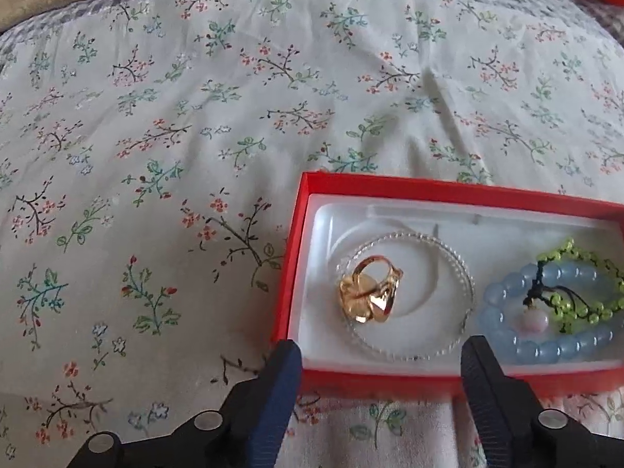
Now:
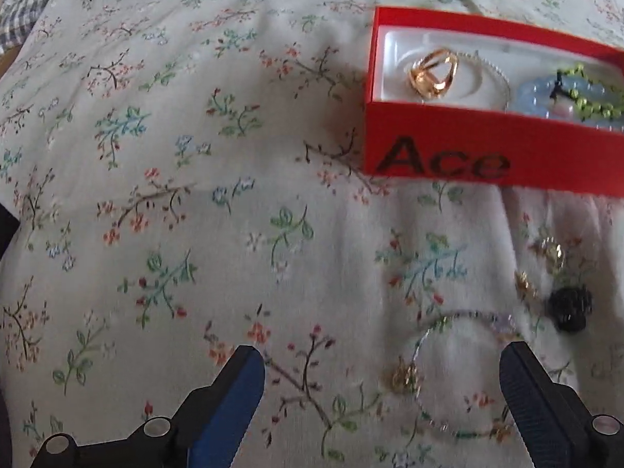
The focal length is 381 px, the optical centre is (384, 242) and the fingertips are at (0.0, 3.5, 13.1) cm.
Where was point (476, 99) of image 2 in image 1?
[426, 315]
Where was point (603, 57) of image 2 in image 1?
[600, 217]
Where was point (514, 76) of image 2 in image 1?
[482, 267]
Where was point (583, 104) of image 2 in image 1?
[565, 309]
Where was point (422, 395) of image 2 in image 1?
out of view
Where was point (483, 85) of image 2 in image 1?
[439, 287]
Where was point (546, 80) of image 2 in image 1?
[522, 275]
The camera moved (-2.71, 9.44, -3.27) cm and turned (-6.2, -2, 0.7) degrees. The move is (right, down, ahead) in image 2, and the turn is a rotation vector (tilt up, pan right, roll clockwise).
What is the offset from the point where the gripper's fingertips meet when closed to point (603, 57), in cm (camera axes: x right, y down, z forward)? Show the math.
Same point in image 1: (600, 217)
Lens distortion: too large to triangulate
Depth by eye ≈ 21.4 cm
Right of the camera ≈ 15.5 cm
Down from the camera ≈ -13.1 cm
From the fingertips = (right, down, depth) − fingertips = (15.5, -13.1, 21.4) − (0.0, 3.5, 13.1) = (15.5, -16.6, 8.3) cm
Between the fingers? no
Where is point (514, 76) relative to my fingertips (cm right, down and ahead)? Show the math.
Same point in image 1: (482, 267)
Lens distortion: too large to triangulate
Depth by eye ≈ 20.8 cm
Right of the camera ≈ 8.0 cm
Down from the camera ≈ -10.2 cm
From the fingertips = (right, down, depth) − fingertips = (8.0, -10.2, 20.8) − (0.0, 3.5, 13.1) = (8.0, -13.7, 7.7) cm
Between the fingers? no
